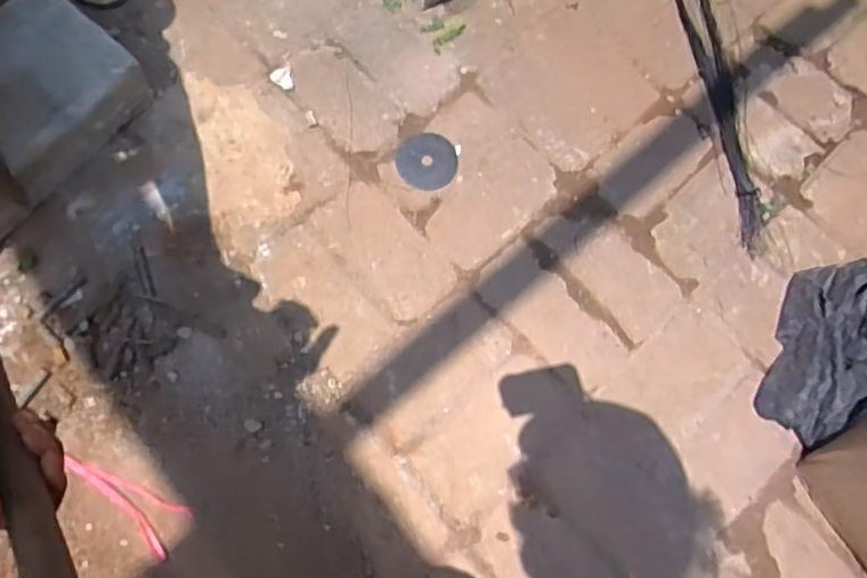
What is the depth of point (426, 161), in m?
0.945
